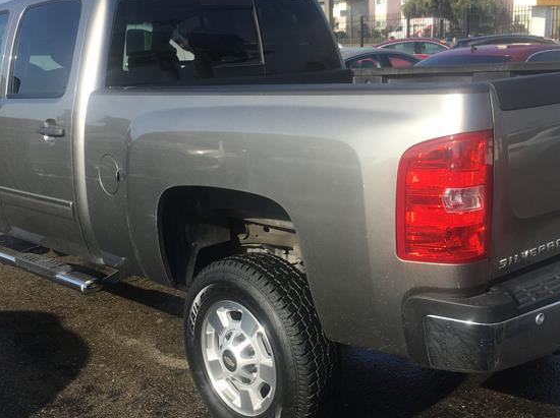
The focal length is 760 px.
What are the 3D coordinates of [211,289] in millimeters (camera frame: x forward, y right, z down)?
(3314, -299, 350)

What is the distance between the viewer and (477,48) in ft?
38.7

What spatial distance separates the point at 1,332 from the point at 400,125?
329 cm

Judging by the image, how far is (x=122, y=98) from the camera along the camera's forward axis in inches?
143

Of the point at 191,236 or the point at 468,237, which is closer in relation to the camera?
the point at 468,237

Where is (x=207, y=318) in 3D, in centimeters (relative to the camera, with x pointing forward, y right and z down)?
(342, -33, 49)

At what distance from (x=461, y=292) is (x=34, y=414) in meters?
2.25

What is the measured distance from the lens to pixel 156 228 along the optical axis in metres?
3.54

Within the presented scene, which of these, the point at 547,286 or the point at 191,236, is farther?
the point at 191,236

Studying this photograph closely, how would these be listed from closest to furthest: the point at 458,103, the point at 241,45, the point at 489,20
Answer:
the point at 458,103 < the point at 241,45 < the point at 489,20

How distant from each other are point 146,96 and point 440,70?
197cm

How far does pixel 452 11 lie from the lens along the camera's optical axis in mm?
55299

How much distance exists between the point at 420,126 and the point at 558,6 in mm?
25821

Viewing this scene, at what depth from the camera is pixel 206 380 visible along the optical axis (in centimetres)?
349

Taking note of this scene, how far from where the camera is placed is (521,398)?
3766mm

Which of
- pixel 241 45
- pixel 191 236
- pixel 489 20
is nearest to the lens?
pixel 191 236

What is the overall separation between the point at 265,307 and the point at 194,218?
2.58 ft

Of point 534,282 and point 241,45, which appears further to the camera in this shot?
point 241,45

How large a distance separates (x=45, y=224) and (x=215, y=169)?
5.27 ft

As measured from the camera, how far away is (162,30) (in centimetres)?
411

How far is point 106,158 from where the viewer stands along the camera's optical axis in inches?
146

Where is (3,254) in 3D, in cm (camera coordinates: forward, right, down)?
(466, -169, 28)

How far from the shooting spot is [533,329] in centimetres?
261
